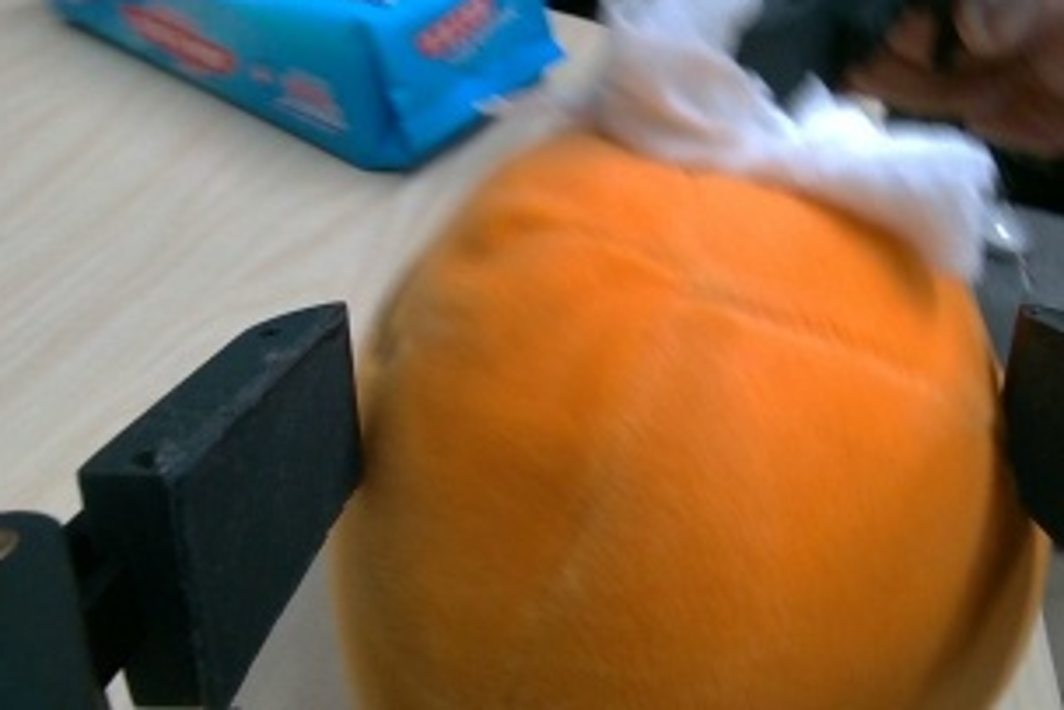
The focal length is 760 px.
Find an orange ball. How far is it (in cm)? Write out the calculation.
Position in the image: (684, 515)
Endpoints: (365, 421), (995, 421)
Size in the image = 995 − 365 = 630 px
Physical size ≈ 7.5 cm
Distance from the camera = focal length × physical size ÷ size in the image = 760 × 7.5 ÷ 630 = 9.0 cm
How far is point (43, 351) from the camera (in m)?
0.213
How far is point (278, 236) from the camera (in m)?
0.265
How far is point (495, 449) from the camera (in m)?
0.091
